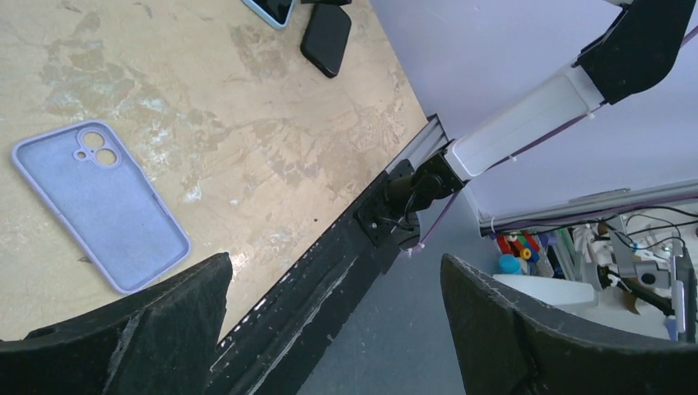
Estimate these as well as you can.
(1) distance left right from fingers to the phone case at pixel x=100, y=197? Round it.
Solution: That's 22 cm left.
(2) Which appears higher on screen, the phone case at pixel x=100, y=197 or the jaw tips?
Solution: In the picture, the phone case at pixel x=100, y=197 appears higher than the jaw tips.
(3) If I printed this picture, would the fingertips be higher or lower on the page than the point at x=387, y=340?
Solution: In the picture, the fingertips appear higher than the point at x=387, y=340.
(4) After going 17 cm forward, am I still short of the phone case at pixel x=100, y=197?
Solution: nope
